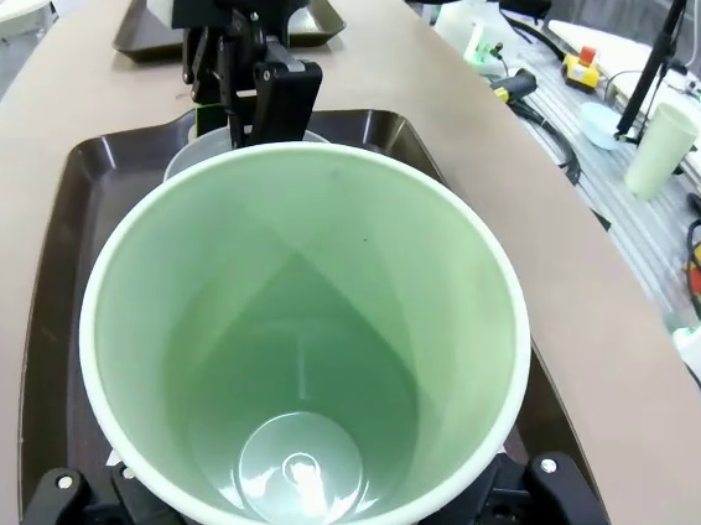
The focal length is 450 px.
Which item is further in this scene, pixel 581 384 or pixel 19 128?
pixel 19 128

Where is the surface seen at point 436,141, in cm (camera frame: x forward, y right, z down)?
(41.3, 8.2, -11.5)

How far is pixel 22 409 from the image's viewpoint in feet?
0.59

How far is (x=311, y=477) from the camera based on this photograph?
0.563 ft

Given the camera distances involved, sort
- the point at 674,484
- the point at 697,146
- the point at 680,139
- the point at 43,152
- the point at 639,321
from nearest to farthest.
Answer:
the point at 674,484 < the point at 639,321 < the point at 43,152 < the point at 680,139 < the point at 697,146

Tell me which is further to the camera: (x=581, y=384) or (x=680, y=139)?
(x=680, y=139)

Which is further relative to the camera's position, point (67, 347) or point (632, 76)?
point (632, 76)

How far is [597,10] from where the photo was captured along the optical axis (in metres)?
3.05

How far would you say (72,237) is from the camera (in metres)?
0.28

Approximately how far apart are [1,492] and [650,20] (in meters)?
4.00

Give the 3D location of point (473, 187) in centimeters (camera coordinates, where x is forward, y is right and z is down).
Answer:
(37.7, 10.7, -6.5)

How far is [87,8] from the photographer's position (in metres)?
0.59

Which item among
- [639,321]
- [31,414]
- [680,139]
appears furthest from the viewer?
[680,139]

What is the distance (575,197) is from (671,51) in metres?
0.39

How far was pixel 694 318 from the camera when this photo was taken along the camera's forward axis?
0.50 metres

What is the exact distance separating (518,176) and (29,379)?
1.357ft

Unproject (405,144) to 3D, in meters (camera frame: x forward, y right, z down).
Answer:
(0.368, 0.047, -0.099)

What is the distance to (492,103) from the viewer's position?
0.48 m

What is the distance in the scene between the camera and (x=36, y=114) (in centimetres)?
38.2

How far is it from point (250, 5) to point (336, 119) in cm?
18.9

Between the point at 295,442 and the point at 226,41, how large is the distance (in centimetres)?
20.3

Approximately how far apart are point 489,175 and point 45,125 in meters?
0.44

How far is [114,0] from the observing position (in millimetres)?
616
